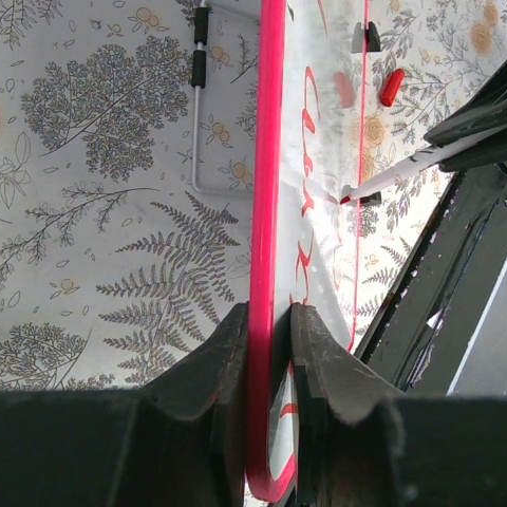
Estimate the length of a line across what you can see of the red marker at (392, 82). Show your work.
True span: about 4.2 cm
Edge pixels: (383, 105), (399, 68)
Apparent span = sqrt((399 - 383)^2 + (105 - 68)^2) = 40 px
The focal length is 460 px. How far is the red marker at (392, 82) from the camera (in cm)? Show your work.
Distance = focal length * true span / apparent span = 460 * 4.2 / 40 = 48.3 cm
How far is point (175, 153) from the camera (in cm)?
34.1
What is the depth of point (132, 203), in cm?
32.5
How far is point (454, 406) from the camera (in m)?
0.033
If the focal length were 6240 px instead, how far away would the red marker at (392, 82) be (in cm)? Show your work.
Distance = focal length * true span / apparent span = 6240 * 4.2 / 40 = 655.2 cm
